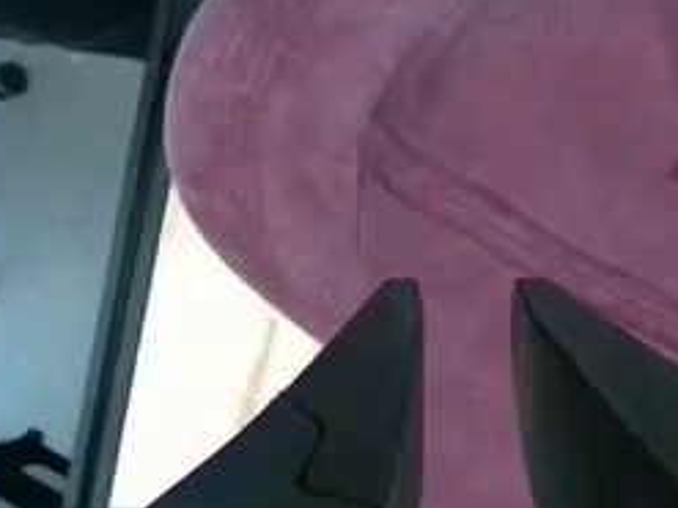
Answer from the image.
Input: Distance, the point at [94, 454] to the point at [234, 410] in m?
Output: 0.07 meters
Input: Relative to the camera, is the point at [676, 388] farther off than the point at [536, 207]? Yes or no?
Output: No
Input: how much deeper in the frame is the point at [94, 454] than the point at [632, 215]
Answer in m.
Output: 0.14 meters
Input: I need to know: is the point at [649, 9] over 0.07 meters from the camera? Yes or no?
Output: Yes
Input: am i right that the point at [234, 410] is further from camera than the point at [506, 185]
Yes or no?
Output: Yes
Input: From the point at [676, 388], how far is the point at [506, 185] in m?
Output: 0.12 meters
